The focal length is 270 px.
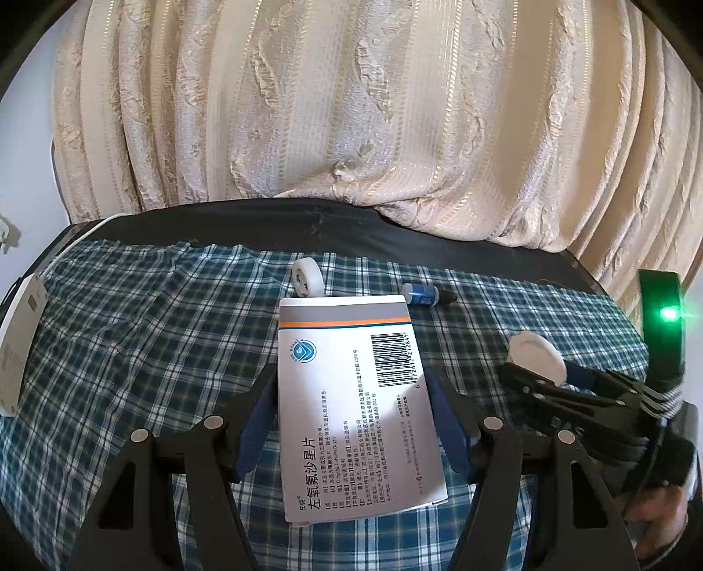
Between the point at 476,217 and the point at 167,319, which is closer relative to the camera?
the point at 167,319

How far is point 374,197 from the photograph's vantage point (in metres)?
0.369

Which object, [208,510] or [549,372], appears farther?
[549,372]

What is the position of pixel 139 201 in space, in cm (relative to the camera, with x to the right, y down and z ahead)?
(-38.6, -17.6, 35.7)

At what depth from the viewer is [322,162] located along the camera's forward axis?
0.356 metres

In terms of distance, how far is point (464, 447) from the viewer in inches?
2.70

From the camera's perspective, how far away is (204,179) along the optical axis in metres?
0.367

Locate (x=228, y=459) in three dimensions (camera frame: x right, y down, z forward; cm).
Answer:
(-3.5, 4.6, 6.1)

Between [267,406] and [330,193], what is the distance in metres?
0.352

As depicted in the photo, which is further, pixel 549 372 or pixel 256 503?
pixel 549 372

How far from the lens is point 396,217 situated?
38.9 centimetres

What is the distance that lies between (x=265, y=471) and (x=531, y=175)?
0.454 meters

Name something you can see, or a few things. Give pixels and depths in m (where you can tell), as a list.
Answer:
- cream embossed curtain (352, 110): 0.295 m
- disc (536, 351): 0.194 m
- dark worktop (263, 223): 0.352 m
- blue-and-white plaid cloth (154, 330): 0.194 m
- green light (667, 313)
- white tape roll (307, 277): 0.224 m

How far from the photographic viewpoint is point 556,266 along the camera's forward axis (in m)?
0.408

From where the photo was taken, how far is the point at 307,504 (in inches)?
3.03

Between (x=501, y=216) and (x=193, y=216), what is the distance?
0.467 meters

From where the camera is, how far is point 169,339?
0.194m

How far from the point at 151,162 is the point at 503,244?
0.626m
